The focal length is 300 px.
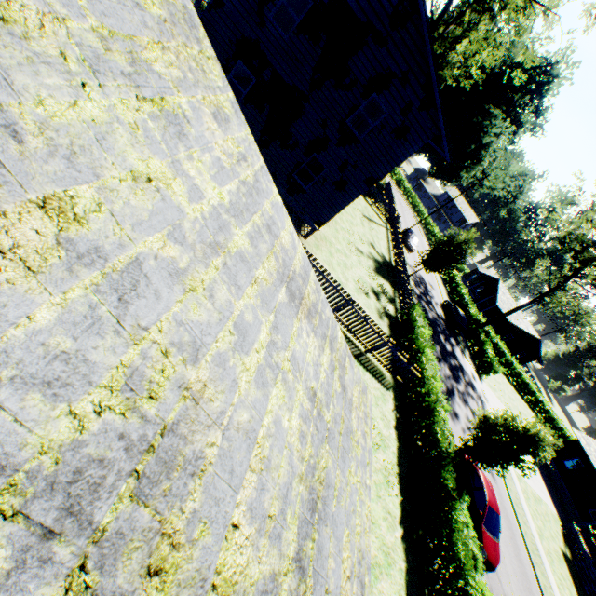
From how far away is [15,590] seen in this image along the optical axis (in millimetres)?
877

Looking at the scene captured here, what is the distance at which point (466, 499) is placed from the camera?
38.7 ft

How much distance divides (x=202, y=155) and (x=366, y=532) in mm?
4331

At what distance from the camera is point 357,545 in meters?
3.19

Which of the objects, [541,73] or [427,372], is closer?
[427,372]

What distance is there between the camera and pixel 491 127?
37.5 metres

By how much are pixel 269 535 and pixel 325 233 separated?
64.6 ft

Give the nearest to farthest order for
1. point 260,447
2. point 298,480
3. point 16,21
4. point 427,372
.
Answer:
point 16,21, point 260,447, point 298,480, point 427,372

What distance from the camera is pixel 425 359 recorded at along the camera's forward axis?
17438 millimetres

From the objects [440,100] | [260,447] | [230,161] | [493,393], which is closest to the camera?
[260,447]

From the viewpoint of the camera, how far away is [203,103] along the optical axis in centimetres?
248

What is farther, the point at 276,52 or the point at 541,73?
the point at 541,73

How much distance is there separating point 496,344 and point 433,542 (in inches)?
1676

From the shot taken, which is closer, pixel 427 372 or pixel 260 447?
pixel 260 447

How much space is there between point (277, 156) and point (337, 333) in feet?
43.6

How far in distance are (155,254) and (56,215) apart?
0.48 meters

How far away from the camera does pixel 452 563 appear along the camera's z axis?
10.2m

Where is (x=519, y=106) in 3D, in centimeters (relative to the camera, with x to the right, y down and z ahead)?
(3201, -2769, 4312)

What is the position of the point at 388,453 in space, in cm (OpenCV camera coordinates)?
(393, 670, 1288)

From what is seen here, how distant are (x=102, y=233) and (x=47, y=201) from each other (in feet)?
0.76

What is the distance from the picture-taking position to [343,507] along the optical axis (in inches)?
122

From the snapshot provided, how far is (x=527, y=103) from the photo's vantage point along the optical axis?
141ft

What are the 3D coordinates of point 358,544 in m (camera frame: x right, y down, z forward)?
(0.66, 2.68, 3.24)
